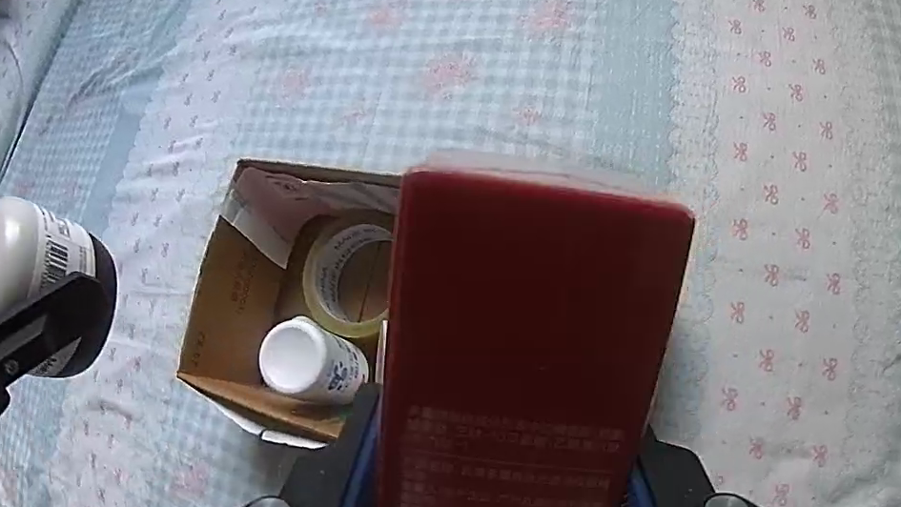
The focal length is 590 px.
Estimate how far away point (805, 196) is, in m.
0.39
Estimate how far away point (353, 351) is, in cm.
40.0
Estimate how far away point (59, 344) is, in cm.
13.8
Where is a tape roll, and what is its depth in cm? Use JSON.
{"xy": [353, 269], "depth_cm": 47.2}
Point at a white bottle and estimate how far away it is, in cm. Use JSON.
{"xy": [310, 359], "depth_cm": 34.4}
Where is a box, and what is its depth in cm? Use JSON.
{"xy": [224, 307], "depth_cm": 41.6}
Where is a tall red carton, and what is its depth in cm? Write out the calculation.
Position in the image: (529, 393)
Endpoints: (382, 411), (639, 443)
Size in pixels = √((639 - 382)² + (443 - 411)²) = 259 px
Real size ≈ 3.8 cm
Distance from the camera = focal length × real size / size in pixels = 590 × 3.8 / 259 = 8.7 cm
